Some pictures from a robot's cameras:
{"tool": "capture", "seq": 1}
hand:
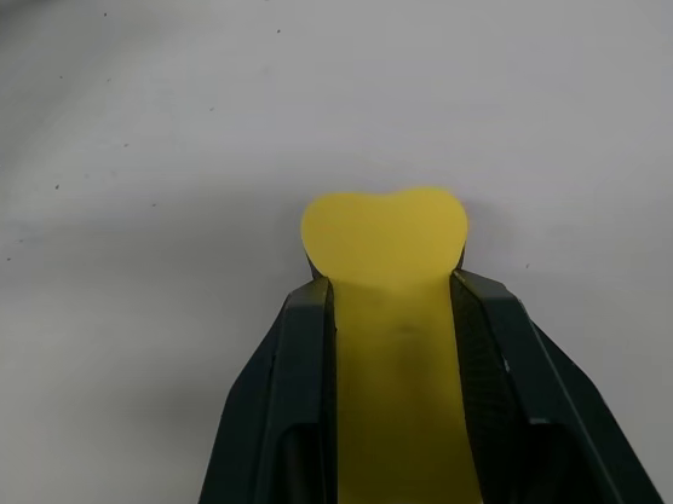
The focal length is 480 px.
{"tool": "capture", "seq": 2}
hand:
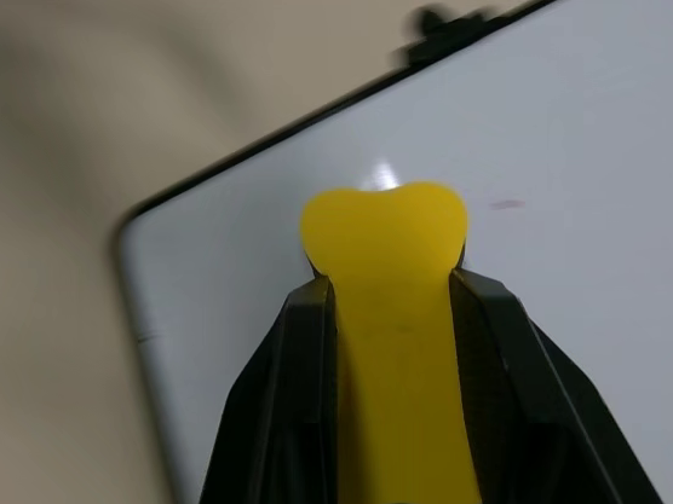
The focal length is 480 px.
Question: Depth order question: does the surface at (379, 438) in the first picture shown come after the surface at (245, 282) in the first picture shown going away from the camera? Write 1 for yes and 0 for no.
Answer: 0

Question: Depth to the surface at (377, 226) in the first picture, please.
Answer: 102 mm from the camera.

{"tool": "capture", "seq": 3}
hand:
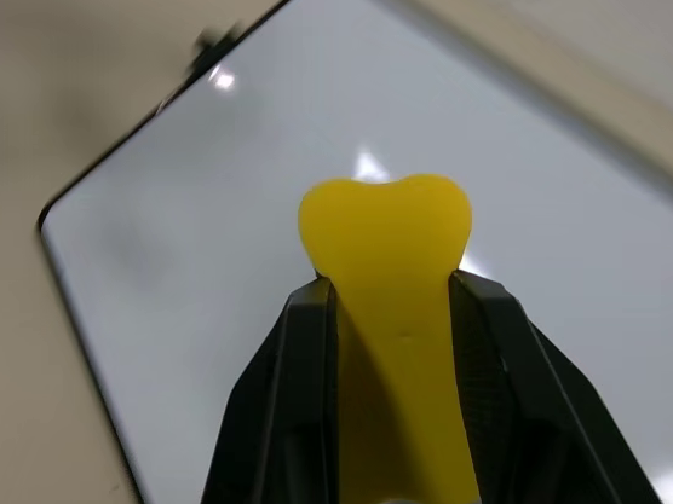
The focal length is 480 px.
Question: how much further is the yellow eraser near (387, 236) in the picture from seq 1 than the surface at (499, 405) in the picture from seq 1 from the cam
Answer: Close to 34 mm.

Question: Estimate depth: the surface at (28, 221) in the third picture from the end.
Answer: It's about 129 mm away.

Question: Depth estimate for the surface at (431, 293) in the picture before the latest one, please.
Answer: 96 mm from the camera.

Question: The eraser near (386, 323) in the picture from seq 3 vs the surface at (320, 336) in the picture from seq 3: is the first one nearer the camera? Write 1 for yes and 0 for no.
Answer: 0

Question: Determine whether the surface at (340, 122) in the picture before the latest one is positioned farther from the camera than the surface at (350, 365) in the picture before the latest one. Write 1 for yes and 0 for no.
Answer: 1

